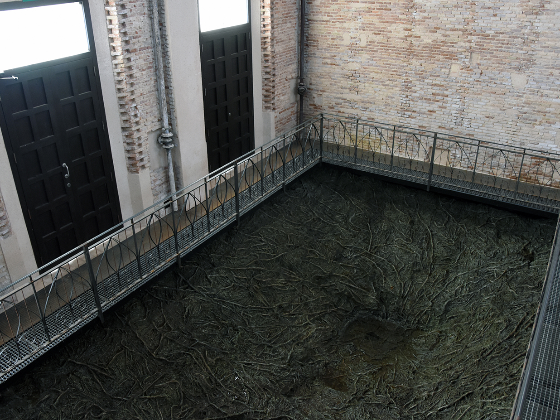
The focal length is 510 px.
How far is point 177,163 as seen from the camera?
27.0 feet

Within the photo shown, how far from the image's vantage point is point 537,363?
5.32 metres

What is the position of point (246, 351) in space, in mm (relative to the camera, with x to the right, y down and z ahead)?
(-385, 1608, 5822)

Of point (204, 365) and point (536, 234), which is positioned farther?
point (536, 234)

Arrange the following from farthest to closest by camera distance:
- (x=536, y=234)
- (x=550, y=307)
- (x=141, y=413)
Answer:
(x=536, y=234)
(x=550, y=307)
(x=141, y=413)

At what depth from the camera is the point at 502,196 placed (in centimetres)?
818

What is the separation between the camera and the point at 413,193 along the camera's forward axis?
8.81 meters

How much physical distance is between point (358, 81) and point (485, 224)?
12.8ft

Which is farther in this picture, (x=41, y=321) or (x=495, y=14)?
(x=495, y=14)

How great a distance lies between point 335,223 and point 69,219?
393cm

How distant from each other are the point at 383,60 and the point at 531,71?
257cm

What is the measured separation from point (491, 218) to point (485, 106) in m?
2.20

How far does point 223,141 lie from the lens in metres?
9.34

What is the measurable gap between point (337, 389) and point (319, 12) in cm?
748

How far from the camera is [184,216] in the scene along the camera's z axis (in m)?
8.20

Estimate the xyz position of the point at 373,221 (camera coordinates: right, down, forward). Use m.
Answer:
(1.50, 0.18, 8.24)

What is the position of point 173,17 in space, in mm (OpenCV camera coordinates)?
(-1552, -2799, 7420)

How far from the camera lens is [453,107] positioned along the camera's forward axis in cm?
935

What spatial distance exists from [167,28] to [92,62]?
1272mm

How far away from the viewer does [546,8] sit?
807 centimetres

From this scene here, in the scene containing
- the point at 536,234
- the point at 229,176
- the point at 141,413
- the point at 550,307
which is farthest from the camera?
the point at 229,176

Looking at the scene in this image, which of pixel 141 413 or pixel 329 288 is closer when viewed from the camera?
pixel 141 413

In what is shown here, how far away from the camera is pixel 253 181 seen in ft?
28.3
